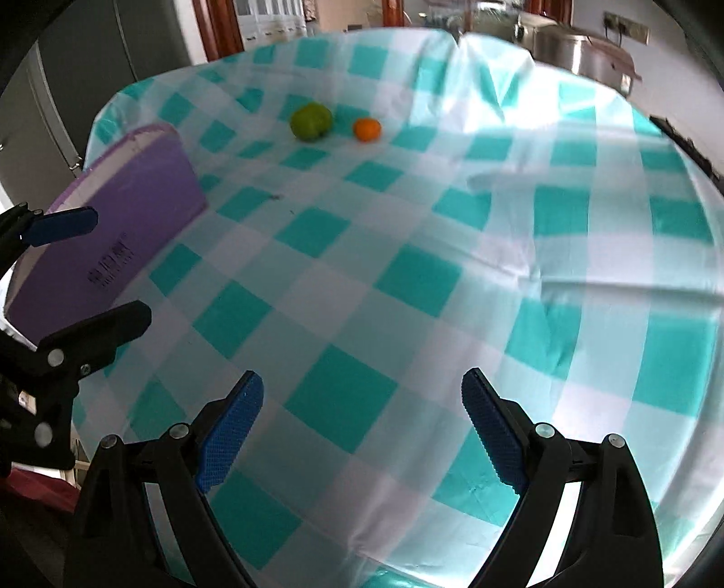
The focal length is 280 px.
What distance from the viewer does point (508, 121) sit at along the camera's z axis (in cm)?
27.7

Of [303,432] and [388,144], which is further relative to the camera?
[388,144]

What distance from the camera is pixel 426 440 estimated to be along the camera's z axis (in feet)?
0.508

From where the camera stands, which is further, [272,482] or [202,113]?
[202,113]

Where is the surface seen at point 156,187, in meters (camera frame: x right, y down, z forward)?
(-0.225, -0.122, 0.223)

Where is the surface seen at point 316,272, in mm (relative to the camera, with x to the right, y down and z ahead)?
(-39, -23, 231)

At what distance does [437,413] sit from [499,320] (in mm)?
86

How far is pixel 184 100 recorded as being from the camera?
0.334 m

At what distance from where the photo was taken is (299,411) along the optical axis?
0.169 metres

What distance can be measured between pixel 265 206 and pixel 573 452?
326 millimetres

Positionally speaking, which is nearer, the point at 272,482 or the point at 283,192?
the point at 272,482

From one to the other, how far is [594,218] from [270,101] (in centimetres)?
52.5

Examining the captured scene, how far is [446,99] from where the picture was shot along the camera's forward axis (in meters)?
0.303

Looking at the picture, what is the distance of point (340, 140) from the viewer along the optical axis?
14.46 inches

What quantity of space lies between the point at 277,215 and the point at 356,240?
0.096 m

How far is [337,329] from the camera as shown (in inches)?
7.91

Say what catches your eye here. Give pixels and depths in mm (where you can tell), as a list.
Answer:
- grey cabinet (68, 68)
- tablecloth (407, 271): 227 mm
- metal pot (574, 50)

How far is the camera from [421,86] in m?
0.306
